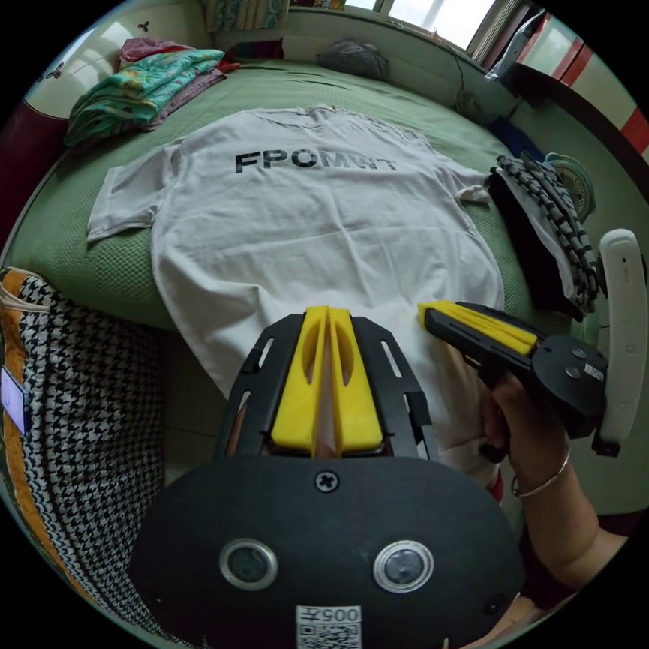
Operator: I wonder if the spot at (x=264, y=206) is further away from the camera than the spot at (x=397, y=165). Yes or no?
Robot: No
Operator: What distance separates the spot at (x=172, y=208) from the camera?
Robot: 22.4 cm
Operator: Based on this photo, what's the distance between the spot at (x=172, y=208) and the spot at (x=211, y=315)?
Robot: 17.4 cm
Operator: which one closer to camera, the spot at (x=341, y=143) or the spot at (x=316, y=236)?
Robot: The spot at (x=316, y=236)
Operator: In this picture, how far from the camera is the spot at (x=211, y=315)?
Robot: 21.9 cm
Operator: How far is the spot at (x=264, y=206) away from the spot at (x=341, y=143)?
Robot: 21.7 cm
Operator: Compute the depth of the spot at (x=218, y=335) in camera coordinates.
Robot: 21.8 cm
